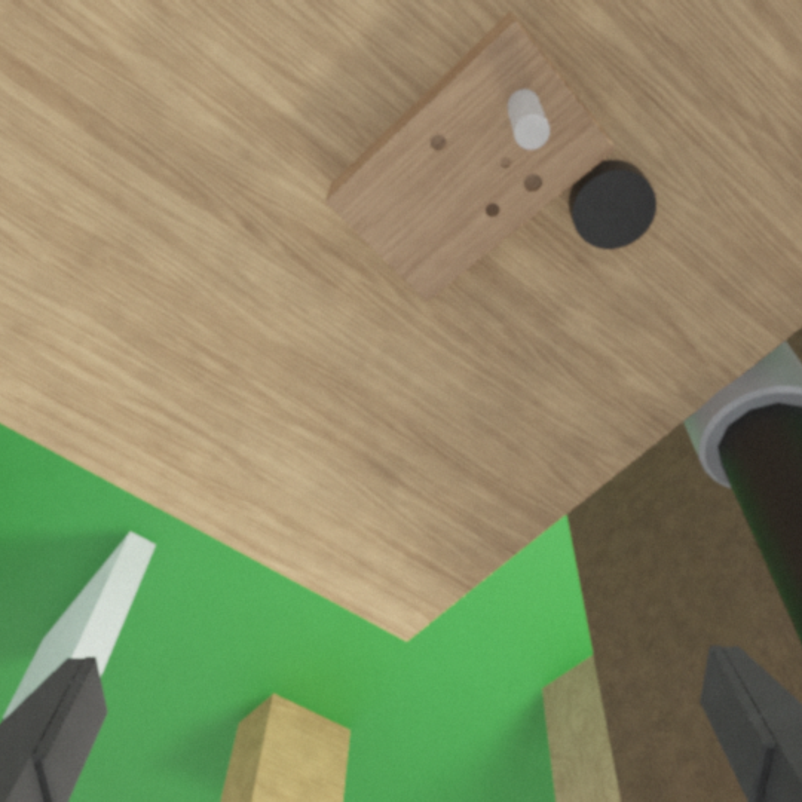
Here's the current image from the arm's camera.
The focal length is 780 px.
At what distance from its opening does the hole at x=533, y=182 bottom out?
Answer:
About 4 mm
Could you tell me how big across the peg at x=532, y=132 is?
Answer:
About 16 mm
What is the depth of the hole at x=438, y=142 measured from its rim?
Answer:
About 4 mm
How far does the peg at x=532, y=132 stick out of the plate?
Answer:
About 47 mm
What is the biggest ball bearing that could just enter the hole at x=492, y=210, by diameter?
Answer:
About 8 mm
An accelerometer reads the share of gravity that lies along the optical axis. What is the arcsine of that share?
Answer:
About 55°
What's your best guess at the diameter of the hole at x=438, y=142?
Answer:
About 8 mm
